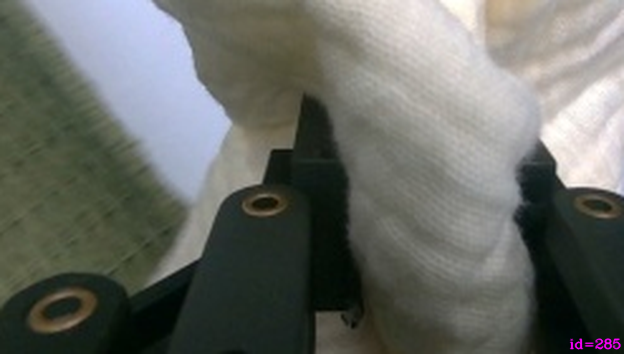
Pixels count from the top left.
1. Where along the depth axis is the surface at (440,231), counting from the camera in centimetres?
7.0 cm
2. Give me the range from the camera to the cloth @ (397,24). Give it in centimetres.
6.6 cm
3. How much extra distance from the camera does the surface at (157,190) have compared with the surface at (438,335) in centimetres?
21.4 cm
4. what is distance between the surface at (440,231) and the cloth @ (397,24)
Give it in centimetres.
2.7 cm
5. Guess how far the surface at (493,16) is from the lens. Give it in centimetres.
9.6 cm
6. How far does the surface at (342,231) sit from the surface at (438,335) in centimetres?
2.0 cm
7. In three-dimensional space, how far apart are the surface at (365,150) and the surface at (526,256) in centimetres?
2.8 cm
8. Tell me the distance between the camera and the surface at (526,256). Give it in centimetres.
7.6 cm
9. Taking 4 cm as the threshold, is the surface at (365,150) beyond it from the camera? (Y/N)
Y
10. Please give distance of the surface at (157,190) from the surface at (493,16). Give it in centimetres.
22.7 cm
